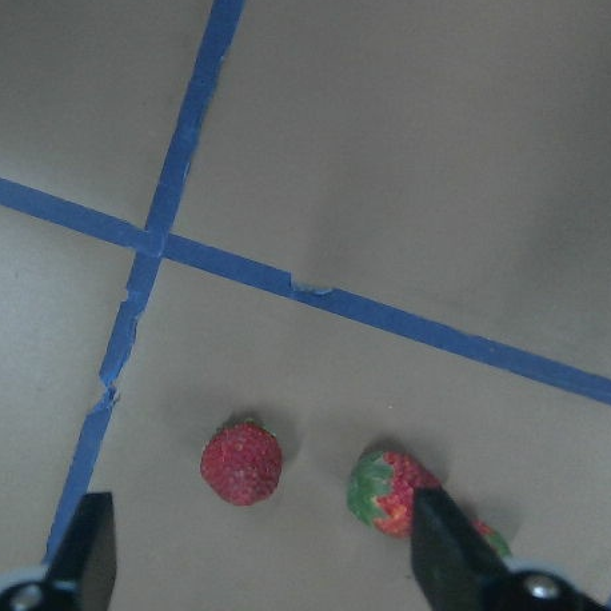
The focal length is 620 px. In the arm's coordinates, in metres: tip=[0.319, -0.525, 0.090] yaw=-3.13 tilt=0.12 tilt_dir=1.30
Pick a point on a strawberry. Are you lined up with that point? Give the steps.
Strawberry: at (243, 458)
Where the gripper would land: (253, 387)
Error right in the picture ≈ -0.005 m
Error up in the picture ≈ -0.018 m
Picture right, in the arm's axes = (cos(yaw), sin(yaw)) = (cos(-3.13), sin(-3.13)) = (-1.000, -0.012)
Picture up, in the arm's axes = (-sin(yaw), cos(yaw)) = (0.012, -1.000)
Move = error right × picture right + error up × picture up = -0.005 × (-1.000, -0.012) + (-0.018) × (0.012, -1.000) = (0.005, 0.018) m
Goal = tip + move = (0.319, -0.525) + (0.005, 0.018) = (0.324, -0.507) m
Length of the move = √(0.005² + 0.018²) = 0.019 m
Lined up (within 0.02 m)? 0.019 < 0.02, so yes
